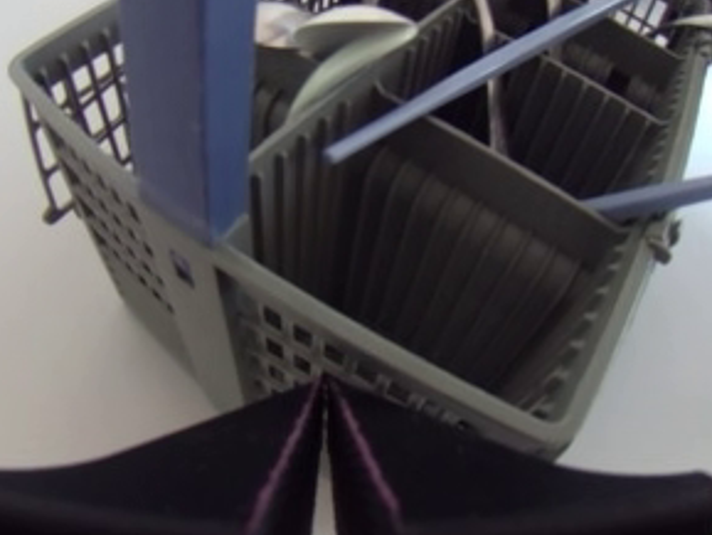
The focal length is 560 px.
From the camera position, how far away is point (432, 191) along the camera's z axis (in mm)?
153

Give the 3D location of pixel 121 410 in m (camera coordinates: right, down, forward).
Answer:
(-0.086, 0.054, 0.189)

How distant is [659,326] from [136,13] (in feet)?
0.811

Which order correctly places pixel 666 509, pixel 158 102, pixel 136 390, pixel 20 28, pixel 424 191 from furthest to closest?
pixel 20 28, pixel 136 390, pixel 424 191, pixel 158 102, pixel 666 509

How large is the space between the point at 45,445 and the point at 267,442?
160 millimetres

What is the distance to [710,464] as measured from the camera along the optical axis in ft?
0.652

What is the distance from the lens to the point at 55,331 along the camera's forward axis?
20.2 cm

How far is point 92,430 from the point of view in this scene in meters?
0.183

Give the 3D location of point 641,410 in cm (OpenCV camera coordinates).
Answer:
(12.2, 6.1, 21.1)

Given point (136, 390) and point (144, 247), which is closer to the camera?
point (144, 247)

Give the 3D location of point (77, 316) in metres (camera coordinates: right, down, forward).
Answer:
(-0.113, 0.021, 0.207)

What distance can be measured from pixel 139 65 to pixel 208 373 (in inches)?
3.71

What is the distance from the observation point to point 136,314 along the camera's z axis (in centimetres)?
20.3

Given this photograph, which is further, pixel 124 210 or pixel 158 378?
pixel 158 378

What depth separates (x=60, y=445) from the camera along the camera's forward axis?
0.583 ft

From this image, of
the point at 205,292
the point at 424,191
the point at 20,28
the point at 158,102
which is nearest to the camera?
the point at 158,102

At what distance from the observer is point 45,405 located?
0.185 metres

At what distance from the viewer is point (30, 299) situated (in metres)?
0.209

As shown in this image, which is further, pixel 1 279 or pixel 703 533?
pixel 1 279

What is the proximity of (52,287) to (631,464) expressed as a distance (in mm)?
252

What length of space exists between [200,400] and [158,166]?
4.94 inches

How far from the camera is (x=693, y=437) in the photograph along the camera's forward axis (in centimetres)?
20.5

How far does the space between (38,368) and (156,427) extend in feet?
0.184
